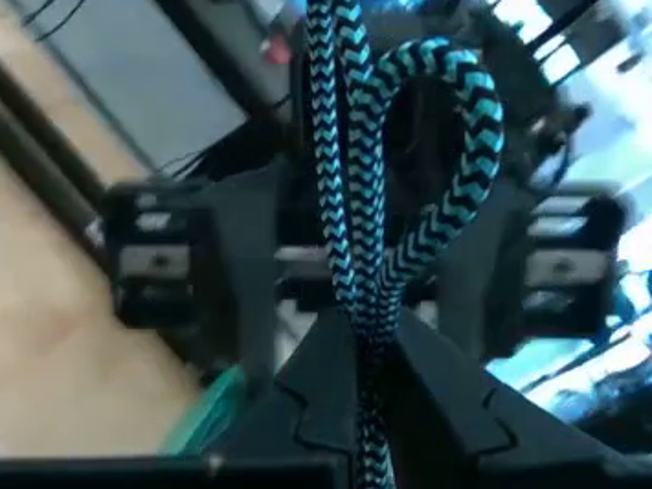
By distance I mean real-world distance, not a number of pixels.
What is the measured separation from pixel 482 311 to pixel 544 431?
0.103 metres

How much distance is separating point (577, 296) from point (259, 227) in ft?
0.390

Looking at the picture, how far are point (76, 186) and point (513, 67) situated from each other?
1.536ft

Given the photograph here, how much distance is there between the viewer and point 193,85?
325.7 centimetres

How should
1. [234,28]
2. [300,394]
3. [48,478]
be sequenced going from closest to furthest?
1. [48,478]
2. [300,394]
3. [234,28]

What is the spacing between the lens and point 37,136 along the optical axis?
1.916 ft

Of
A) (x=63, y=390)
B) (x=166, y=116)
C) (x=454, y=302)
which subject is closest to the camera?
(x=454, y=302)

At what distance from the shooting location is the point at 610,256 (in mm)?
208

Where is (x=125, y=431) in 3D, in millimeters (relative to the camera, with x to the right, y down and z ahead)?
(-162, 150, 478)

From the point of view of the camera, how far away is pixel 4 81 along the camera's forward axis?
0.588 metres

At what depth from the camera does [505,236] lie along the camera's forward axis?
0.623 ft

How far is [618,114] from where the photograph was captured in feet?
14.260

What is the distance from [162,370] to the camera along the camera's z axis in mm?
551

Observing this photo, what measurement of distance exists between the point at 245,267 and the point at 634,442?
48.6 centimetres

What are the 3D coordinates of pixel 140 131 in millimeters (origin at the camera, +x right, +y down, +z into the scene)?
(-798, -486, 2517)

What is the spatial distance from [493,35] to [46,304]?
40.5 centimetres

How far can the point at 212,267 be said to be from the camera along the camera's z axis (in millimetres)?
193

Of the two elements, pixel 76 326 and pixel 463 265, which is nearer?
pixel 463 265

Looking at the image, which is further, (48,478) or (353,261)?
(353,261)

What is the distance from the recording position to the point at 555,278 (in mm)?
216

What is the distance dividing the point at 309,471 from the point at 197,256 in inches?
6.71

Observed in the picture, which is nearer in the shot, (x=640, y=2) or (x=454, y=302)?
(x=454, y=302)

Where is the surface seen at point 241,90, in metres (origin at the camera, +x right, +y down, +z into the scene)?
(-0.118, -0.214, 0.821)
